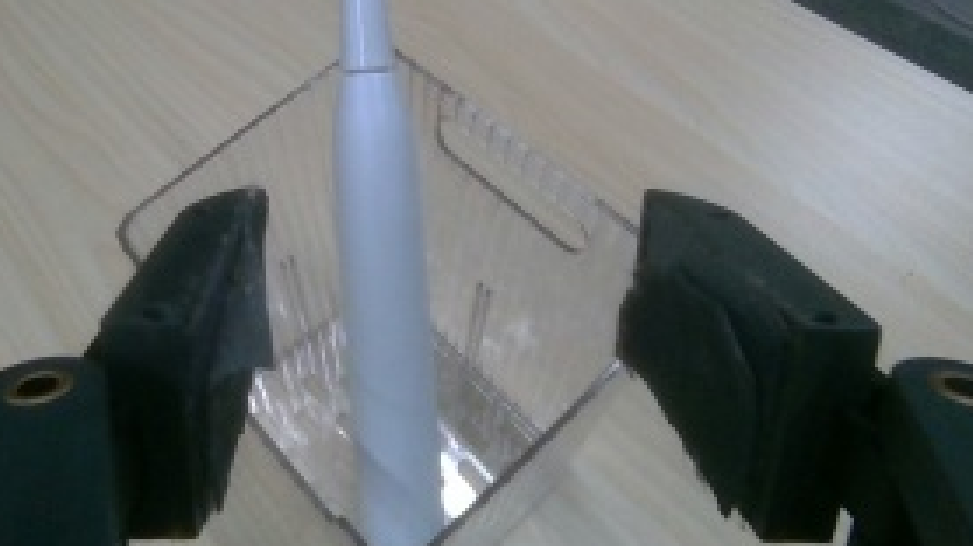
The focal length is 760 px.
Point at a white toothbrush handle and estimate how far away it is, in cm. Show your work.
Pixel: (379, 201)
Endpoints: (343, 317), (427, 310)
Size in pixels = sqrt((427 - 343)**2 + (317 - 310)**2) = 84 px
Physical size ~ 2.3 cm
Distance from the camera = focal length * physical size / size in pixels = 760 * 2.3 / 84 = 20.8 cm
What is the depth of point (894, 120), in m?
0.351
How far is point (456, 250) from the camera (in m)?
0.240
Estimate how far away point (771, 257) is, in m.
0.079
